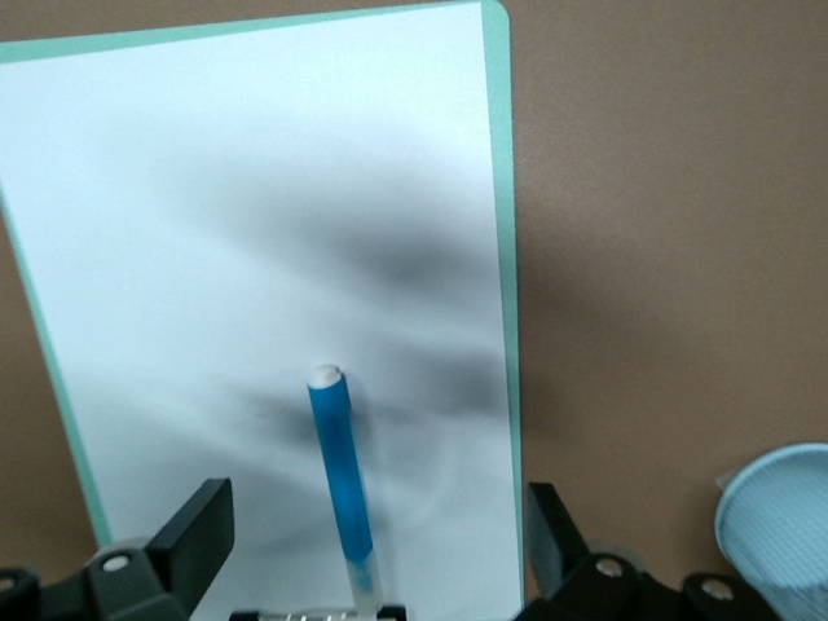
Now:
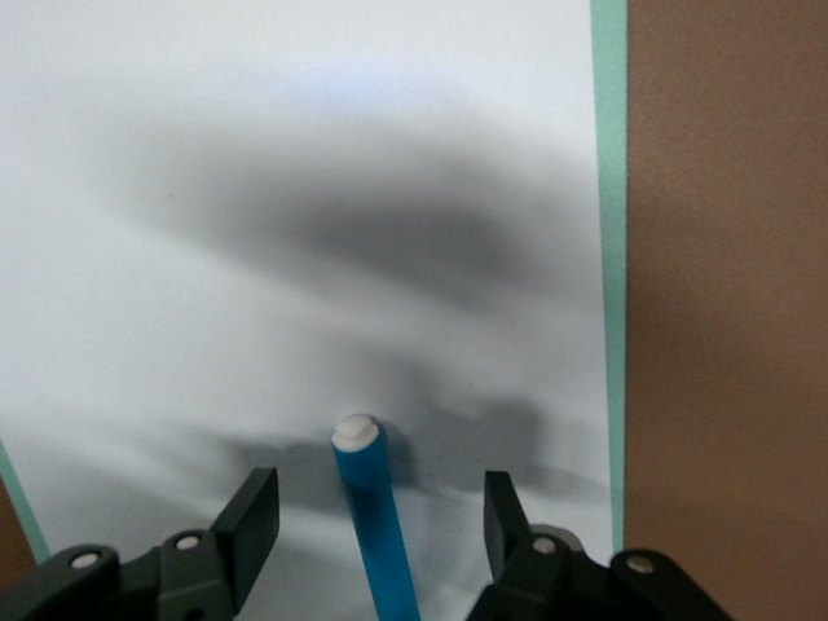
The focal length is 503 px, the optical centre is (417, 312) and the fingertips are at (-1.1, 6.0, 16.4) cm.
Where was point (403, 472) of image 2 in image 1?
[359, 409]
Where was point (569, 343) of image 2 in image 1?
[477, 307]
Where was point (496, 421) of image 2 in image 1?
[426, 371]
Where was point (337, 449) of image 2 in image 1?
[310, 387]
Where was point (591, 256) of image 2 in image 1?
[491, 244]
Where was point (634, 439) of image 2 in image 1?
[527, 374]
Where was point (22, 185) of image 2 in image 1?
[99, 192]
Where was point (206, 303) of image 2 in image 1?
[223, 282]
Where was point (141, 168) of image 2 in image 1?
[183, 184]
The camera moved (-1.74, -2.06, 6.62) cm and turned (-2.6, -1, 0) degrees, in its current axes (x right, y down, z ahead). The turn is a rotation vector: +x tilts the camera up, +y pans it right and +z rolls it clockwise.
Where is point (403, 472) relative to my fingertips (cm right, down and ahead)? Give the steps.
Match in image 1: (359, 409)
Lens distortion: small
Corrected for the turn = (359, 409) rotated by (2.6, 1, 0) degrees = (368, 385)
Disparity in y = 385 - 472 = -87 px
Pixels from centre = 385 - 312 = 73 px
Depth = (focal length · move down - pixels from centre · move ahead) / disparity = (503 · (-2.06) - 73 · 6.62) / (-87) = (-1036.18 - 483.26) / (-87) = -1519.44 / (-87) = 17.5 cm
Right of the camera = (x - centre x) · depth / focal length = (403 - 417) · 17.5 / 503 = -0.5 cm
Down from the camera = (y - centre y) · depth / focal length = (472 - 312) · 17.5 / 503 = 5.6 cm
From the fingertips = (right, down, depth) - fingertips = (-0.5, 5.6, 17.5) - (-1.1, 6.0, 16.4) = (0.6, -0.4, 1.1) cm
Between the fingers? maybe
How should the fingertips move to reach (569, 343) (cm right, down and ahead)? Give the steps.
Match in image 1: (477, 307)
Lens distortion: small
Corrected for the turn = (477, 307) rotated by (2.6, 1, 0) degrees = (486, 284)
Disparity in x = 486 - 569 = -83 px
Pixels from centre = 486 - 417 = 69 px
Depth = (focal length · move right - pixels from centre · move ahead) / disparity = (503 · (-1.74) - 69 · 6.62) / (-83) = (-875.22 - 456.78) / (-83) = -1332 / (-83) = 16.0 cm
Right of the camera = (x - centre x) · depth / focal length = (569 - 417) · 16.0 / 503 = 4.8 cm
Down from the camera = (y - centre y) · depth / focal length = (343 - 312) · 16.0 / 503 = 1.0 cm
From the fingertips = (right, down, depth) - fingertips = (4.8, 1.0, 16.0) - (-1.1, 6.0, 16.4) = (5.9, -5.0, -0.4) cm
Between the fingers? no
